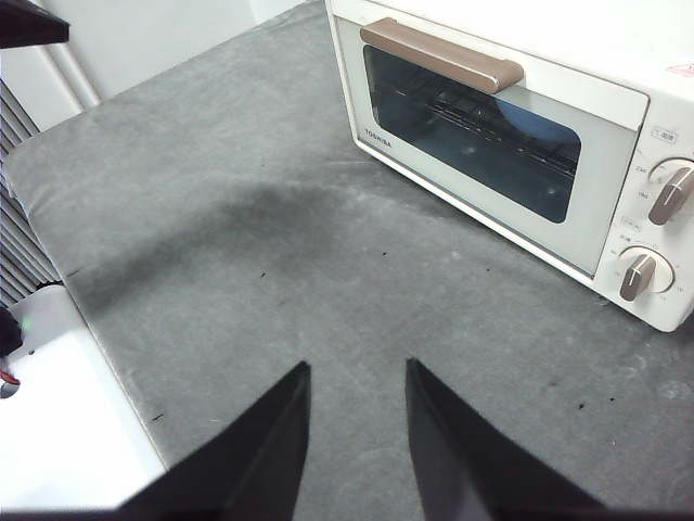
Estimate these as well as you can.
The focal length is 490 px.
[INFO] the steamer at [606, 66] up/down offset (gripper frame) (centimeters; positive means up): 7
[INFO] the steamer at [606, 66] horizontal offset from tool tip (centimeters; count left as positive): -14
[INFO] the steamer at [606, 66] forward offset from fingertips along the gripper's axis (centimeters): 19
